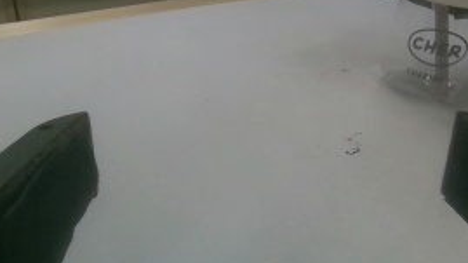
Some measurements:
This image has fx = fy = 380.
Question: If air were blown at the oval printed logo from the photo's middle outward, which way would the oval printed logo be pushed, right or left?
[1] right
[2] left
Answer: 1

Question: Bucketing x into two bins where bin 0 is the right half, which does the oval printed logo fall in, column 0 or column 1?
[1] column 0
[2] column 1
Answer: 1

